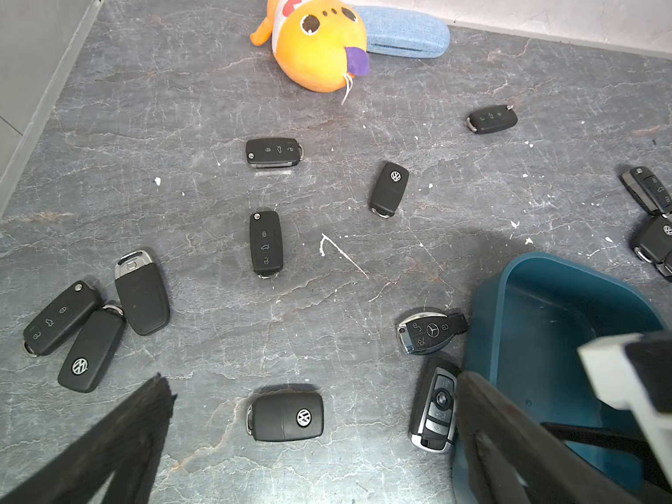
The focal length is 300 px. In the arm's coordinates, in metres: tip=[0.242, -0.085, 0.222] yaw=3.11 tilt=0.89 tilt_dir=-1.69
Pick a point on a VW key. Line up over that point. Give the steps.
VW key: at (286, 416)
Going straight down, the gripper lands at: (290, 378)
Error right in the image ≈ -0.003 m
Error up in the image ≈ -0.028 m
Image right, in the arm's axes = (cos(yaw), sin(yaw)) = (cos(3.11), sin(3.11)) = (-1.000, 0.032)
Image up, in the arm's axes = (-sin(yaw), cos(yaw)) = (-0.032, -1.000)
Move = error right × image right + error up × image up = -0.003 × (-1.000, 0.032) + (-0.028) × (-0.032, -1.000) = (0.004, 0.028) m
New position = tip + move = (0.242, -0.085) + (0.004, 0.028) = (0.246, -0.057) m
Length of the move = √(0.004² + 0.028²) = 0.028 m
Lined up to begin with (within 0.02 m)? 0.028 ≥ 0.02, so no
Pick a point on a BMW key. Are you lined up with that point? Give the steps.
BMW key: at (436, 405)
Going straight down, the gripper lands at: (290, 378)
Error right in the image ≈ 0.135 m
Error up in the image ≈ -0.022 m
Image right, in the arm's axes = (cos(yaw), sin(yaw)) = (cos(3.11), sin(3.11)) = (-1.000, 0.032)
Image up, in the arm's axes = (-sin(yaw), cos(yaw)) = (-0.032, -1.000)
Move = error right × image right + error up × image up = 0.135 × (-1.000, 0.032) + (-0.022) × (-0.032, -1.000) = (-0.134, 0.026) m
New position = tip + move = (0.242, -0.085) + (-0.134, 0.026) = (0.108, -0.059) m
Length of the move = √((-0.134)² + 0.026²) = 0.136 m
Lined up (within 0.02 m)? 0.136 ≥ 0.02, so no
